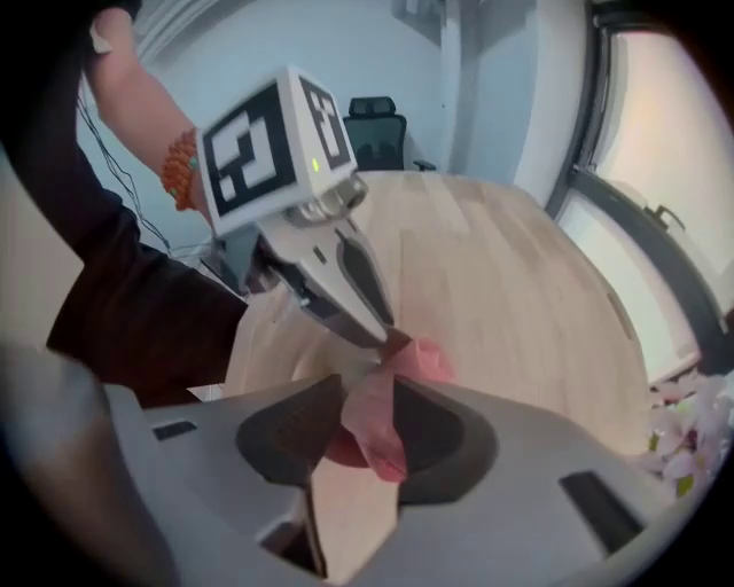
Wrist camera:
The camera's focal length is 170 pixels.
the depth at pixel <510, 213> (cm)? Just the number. 38.6
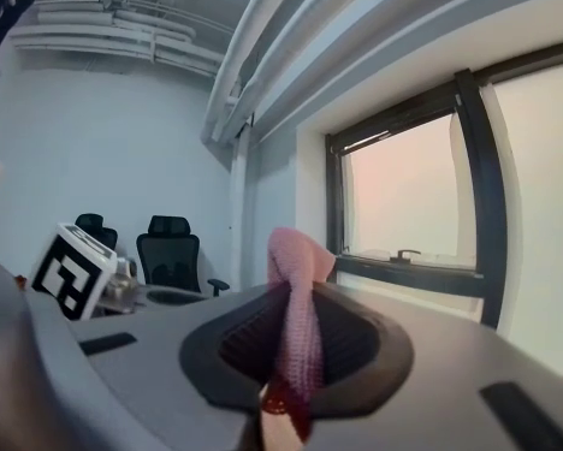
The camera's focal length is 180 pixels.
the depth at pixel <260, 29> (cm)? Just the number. 51.3
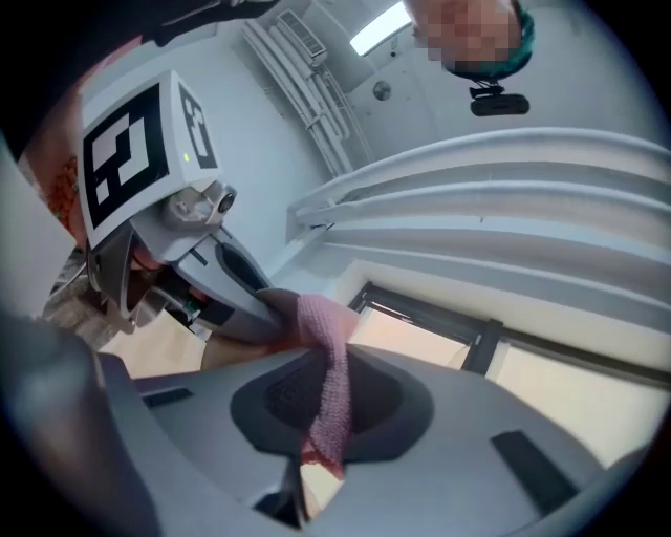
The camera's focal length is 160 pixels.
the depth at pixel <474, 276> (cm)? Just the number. 56.8
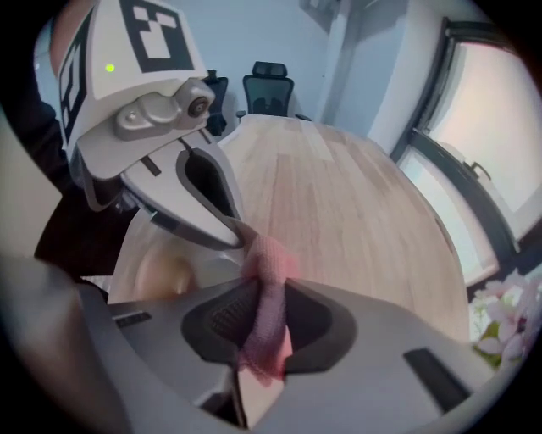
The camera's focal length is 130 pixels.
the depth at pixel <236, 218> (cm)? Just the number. 11.9
